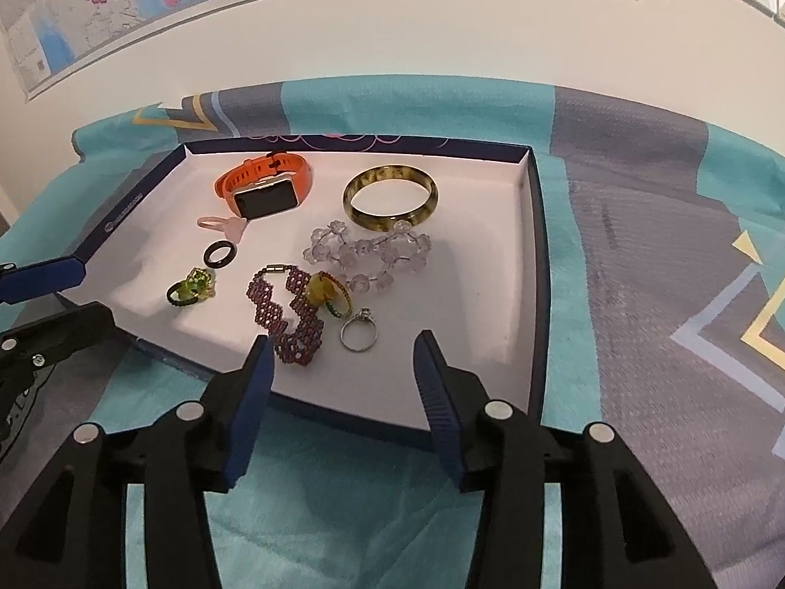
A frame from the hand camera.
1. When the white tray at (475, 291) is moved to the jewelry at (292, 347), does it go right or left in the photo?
left
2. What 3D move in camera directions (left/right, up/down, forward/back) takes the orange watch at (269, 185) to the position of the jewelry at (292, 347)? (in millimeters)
right 24 mm, then down 90 mm, then back 63 mm
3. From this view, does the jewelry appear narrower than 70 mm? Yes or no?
yes
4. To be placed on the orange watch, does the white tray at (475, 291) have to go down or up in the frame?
up
